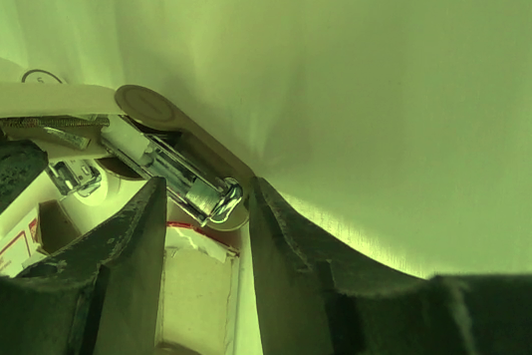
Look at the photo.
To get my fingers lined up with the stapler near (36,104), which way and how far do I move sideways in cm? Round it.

left: 5 cm

